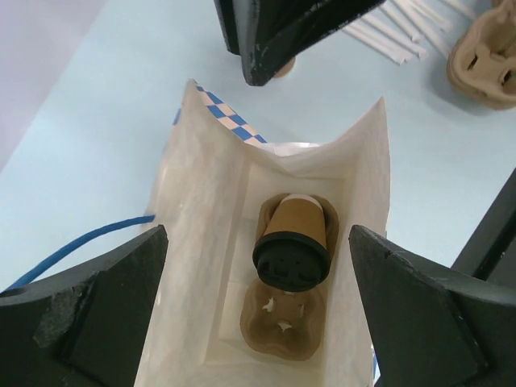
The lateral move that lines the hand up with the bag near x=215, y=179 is 4.5 cm to the left.
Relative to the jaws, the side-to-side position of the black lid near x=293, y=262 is 3.7 cm to the right.
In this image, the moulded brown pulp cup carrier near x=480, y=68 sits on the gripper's right.
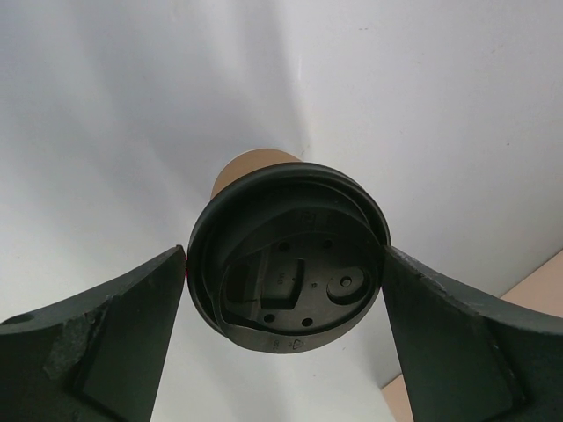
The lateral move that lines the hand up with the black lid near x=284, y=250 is 0.2 cm to the right.
